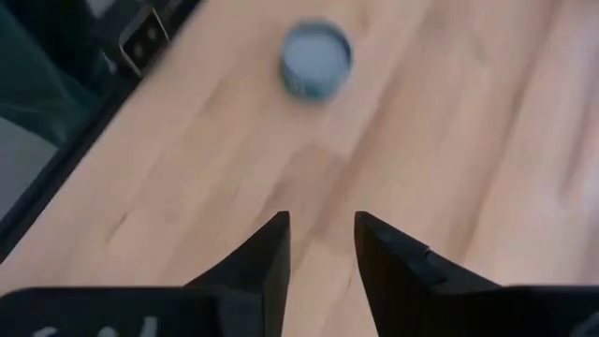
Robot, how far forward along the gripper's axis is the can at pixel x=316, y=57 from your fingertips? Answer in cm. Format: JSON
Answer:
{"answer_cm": 19.2}
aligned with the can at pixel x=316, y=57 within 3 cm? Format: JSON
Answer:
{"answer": false}
